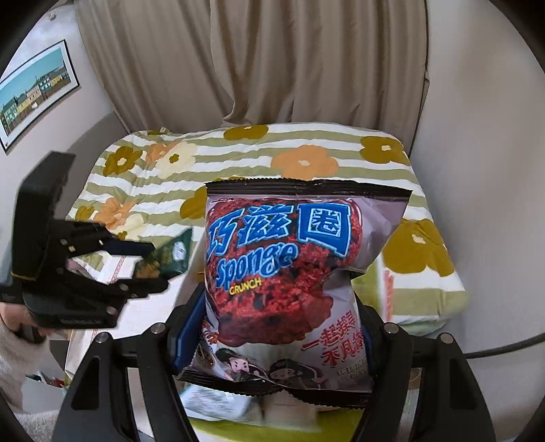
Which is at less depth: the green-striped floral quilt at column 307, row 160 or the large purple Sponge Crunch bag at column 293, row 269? Should be the large purple Sponge Crunch bag.
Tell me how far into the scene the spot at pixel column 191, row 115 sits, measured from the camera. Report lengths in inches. Depth: 50.0 inches.
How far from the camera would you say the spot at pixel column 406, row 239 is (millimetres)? Approximately 519 millimetres.
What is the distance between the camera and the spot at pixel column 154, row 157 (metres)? 1.114 metres or so.
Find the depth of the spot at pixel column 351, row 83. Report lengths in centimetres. Roughly 90.0 centimetres.
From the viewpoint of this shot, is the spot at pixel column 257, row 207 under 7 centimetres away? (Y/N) N
